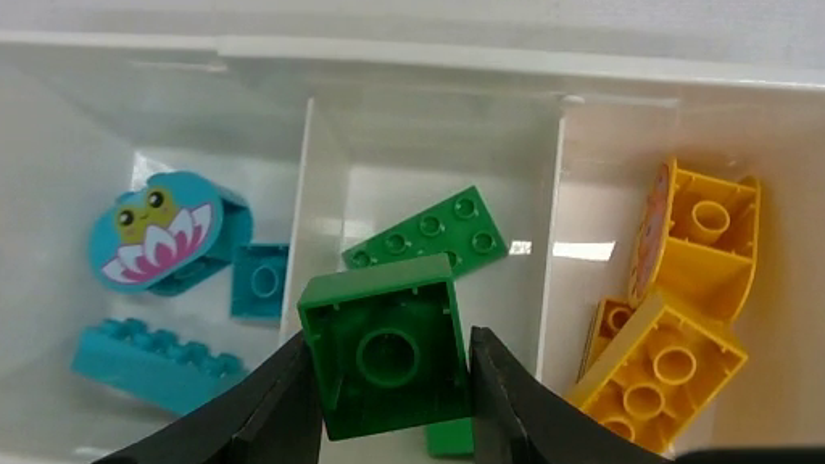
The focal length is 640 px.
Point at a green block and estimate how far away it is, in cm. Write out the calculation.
Pixel: (379, 324)
Endpoints: (371, 268), (399, 427)
Span in the image = √((399 - 371)² + (427 - 268)²) = 161 px
True span ≈ 3.4 cm
Distance from the camera = focal length · true span / span in the image = 640 · 3.4 / 161 = 13.5 cm
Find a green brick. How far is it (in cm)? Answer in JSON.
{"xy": [447, 440], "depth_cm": 23.7}
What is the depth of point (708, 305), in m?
0.222
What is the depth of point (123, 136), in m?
0.285
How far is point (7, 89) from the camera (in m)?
0.227
